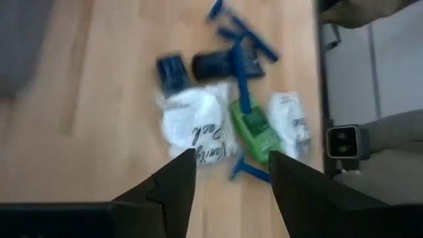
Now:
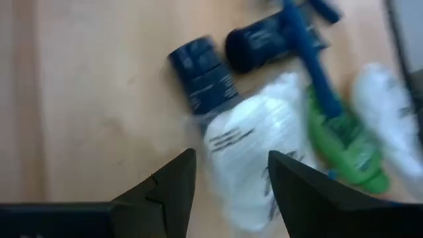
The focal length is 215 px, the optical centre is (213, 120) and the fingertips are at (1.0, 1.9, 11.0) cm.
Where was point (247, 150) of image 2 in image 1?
[185, 115]
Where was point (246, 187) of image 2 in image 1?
[182, 136]
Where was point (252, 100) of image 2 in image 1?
[194, 91]
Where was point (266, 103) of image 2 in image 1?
[202, 94]
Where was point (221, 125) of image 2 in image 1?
[172, 98]
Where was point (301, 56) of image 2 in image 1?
[236, 76]
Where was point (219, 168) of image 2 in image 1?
[166, 119]
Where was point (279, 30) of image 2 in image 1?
[228, 59]
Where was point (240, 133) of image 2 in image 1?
[181, 104]
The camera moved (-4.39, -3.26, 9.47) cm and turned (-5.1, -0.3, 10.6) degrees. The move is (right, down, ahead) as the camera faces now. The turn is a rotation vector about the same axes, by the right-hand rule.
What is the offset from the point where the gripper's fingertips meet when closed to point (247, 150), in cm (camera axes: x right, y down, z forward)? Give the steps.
In image 1: (185, 115)
Lens distortion: small
Corrected for the turn = (185, 115) rotated by (5.1, 0.3, -10.6) degrees = (184, 101)
Disparity in x = 184 - 247 = -63 px
Pixels from centre = 184 - 213 = -29 px
Depth = (focal length · move right - pixels from centre · move ahead) / disparity = (215 · (-4.39) - (-29) · 9.47) / (-63) = (-943.85 - (-274.63)) / (-63) = -669.22 / (-63) = 10.6 cm
Right of the camera = (x - centre x) · depth / focal length = (247 - 213) · 10.6 / 215 = 1.7 cm
Down from the camera = (y - centre y) · depth / focal length = (150 - 120) · 10.6 / 215 = 1.5 cm
From the fingertips = (right, down, depth) - fingertips = (1.7, 1.5, 10.6) - (1.0, 1.9, 11.0) = (0.7, -0.4, -0.4) cm
If I closed now, would that point be between the fingertips? yes
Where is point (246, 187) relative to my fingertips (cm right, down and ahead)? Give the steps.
In image 1: (182, 136)
Lens distortion: small
Corrected for the turn = (182, 136) rotated by (5.1, 0.3, -10.6) degrees = (185, 122)
Disparity in y = 122 - 187 = -65 px
Pixels from centre = 122 - 120 = 2 px
Depth = (focal length · move down - pixels from centre · move ahead) / disparity = (215 · (-3.26) - 2 · 9.47) / (-65) = (-700.9 - 18.94) / (-65) = -719.84 / (-65) = 11.1 cm
Right of the camera = (x - centre x) · depth / focal length = (246 - 213) · 11.1 / 215 = 1.7 cm
Down from the camera = (y - centre y) · depth / focal length = (187 - 120) · 11.1 / 215 = 3.5 cm
From the fingertips = (right, down, depth) - fingertips = (1.7, 3.5, 11.1) - (1.0, 1.9, 11.0) = (0.7, 1.6, 0.1) cm
If I closed now, would that point be between the fingertips? maybe
